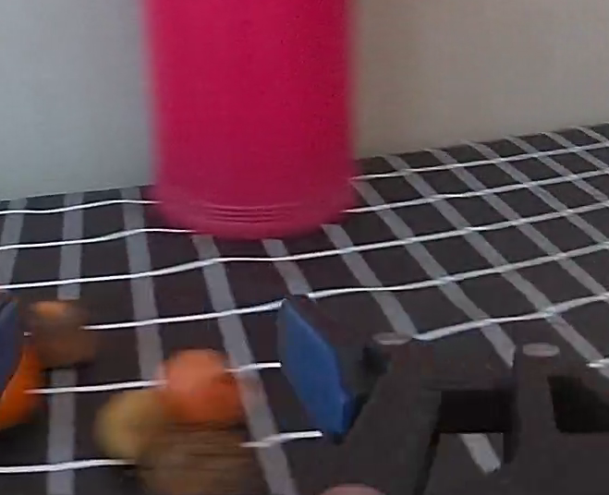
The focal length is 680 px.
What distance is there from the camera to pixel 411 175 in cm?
49.0

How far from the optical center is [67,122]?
47.2 centimetres

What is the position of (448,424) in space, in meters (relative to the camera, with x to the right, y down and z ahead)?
(0.020, 0.024, 0.092)

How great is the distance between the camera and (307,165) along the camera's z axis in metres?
0.404

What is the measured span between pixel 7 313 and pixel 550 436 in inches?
3.45

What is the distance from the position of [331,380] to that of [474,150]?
462mm

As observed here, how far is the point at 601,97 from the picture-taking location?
1.943 ft

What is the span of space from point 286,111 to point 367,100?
0.157 meters

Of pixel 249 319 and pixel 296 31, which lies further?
pixel 296 31

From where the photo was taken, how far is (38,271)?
14.43 inches

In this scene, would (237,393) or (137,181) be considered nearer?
(237,393)

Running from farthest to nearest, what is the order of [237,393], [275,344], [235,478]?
[275,344]
[237,393]
[235,478]

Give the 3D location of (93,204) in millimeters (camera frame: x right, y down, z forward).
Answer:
(-141, -28, 446)

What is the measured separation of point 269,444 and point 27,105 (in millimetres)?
325

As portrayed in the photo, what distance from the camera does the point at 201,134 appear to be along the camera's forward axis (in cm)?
39.1

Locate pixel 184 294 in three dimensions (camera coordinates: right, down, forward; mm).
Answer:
(-62, 25, 354)

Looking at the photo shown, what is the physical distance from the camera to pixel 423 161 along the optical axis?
0.513 metres

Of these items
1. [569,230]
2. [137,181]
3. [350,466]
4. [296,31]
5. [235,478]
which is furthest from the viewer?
[137,181]

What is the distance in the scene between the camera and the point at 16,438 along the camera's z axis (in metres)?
0.251

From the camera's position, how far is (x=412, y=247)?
398 millimetres

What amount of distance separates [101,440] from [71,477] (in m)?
0.022

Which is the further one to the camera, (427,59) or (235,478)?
(427,59)

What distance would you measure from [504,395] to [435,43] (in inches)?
18.67
